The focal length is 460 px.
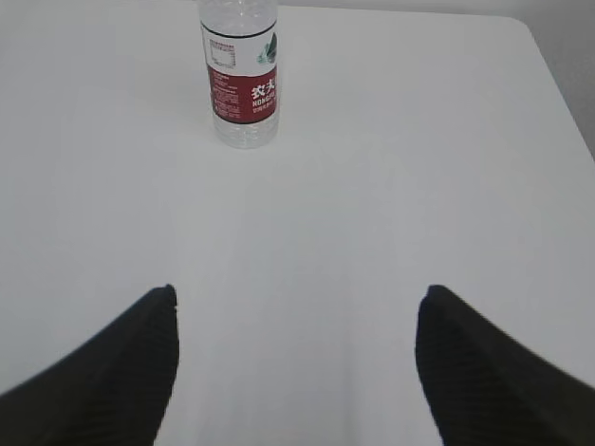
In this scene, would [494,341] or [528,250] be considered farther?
[528,250]

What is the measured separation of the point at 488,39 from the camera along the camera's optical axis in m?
0.587

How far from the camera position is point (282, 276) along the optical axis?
37.3 cm

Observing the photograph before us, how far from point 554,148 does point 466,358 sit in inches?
18.00

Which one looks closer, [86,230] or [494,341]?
[494,341]

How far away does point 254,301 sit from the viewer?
359 mm

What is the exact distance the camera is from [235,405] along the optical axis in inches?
12.39

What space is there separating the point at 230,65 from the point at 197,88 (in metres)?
0.143

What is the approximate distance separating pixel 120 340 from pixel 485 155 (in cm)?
44.4

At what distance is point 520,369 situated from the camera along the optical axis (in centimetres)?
8.0

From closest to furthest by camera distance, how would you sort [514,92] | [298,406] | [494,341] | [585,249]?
[494,341] → [298,406] → [585,249] → [514,92]

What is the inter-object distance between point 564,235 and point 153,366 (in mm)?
406

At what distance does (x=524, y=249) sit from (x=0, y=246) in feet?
1.414

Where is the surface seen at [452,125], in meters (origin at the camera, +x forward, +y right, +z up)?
(0.488, 0.163, 0.103)

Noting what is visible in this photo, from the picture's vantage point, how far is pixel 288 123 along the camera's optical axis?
0.482 metres

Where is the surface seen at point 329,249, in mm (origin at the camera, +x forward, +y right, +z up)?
(390, 27, -22)

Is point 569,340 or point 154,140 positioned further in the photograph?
point 154,140

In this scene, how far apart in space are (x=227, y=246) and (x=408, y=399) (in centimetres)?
17.9

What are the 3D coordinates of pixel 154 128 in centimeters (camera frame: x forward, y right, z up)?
(46.6, -14.4, 9.5)

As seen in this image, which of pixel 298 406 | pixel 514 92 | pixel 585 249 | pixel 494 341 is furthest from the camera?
pixel 514 92

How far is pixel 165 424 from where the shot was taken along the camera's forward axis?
30.5cm

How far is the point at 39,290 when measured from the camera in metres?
0.357

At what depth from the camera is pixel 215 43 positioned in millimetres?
365
